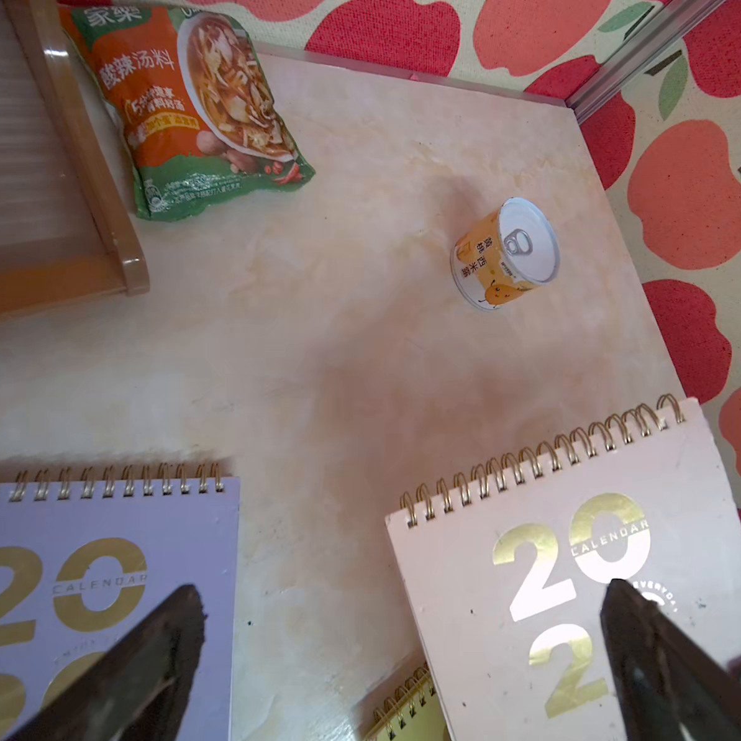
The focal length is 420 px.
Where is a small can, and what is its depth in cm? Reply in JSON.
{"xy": [505, 257], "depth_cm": 33.7}
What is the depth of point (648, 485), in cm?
18.4
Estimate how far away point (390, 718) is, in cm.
24.4
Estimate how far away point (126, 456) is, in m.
0.22
